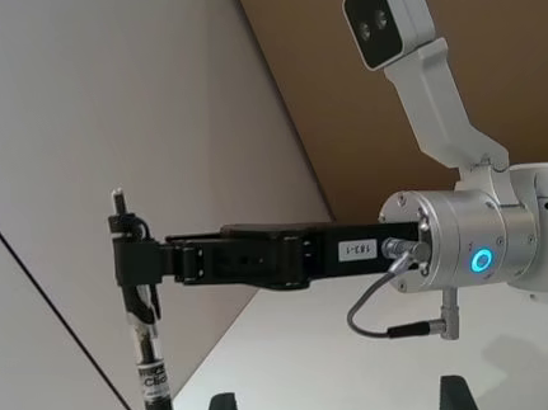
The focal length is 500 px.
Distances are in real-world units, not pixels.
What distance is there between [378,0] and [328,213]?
0.689 m

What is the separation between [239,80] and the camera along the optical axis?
30.82 inches

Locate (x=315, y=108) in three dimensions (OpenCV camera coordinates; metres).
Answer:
(0.068, -0.153, 0.805)

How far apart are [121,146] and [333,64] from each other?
336 millimetres

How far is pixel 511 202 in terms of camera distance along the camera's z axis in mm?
275

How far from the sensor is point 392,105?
0.746 meters

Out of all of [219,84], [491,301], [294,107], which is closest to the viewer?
[491,301]

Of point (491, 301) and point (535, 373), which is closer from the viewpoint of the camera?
point (535, 373)

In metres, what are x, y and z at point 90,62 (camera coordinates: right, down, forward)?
(-0.202, -0.157, 0.585)

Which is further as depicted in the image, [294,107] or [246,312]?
[294,107]

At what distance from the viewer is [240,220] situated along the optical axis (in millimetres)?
752

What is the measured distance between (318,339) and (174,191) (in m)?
0.262

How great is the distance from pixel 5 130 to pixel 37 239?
107 millimetres

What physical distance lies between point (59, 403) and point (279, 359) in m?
0.230

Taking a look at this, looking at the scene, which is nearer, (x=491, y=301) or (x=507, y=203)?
(x=507, y=203)

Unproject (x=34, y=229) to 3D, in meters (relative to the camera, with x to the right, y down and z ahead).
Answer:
(-0.231, 0.024, 0.506)

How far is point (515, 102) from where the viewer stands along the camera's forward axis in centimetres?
66.4

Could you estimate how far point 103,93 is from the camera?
1.946ft

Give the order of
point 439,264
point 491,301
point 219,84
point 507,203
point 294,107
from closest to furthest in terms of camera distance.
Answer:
1. point 439,264
2. point 507,203
3. point 491,301
4. point 219,84
5. point 294,107

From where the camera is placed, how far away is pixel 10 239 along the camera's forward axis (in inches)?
19.08

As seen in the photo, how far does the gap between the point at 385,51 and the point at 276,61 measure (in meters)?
0.535

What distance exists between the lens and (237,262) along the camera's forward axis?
0.216 metres

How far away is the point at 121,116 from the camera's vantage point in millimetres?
608
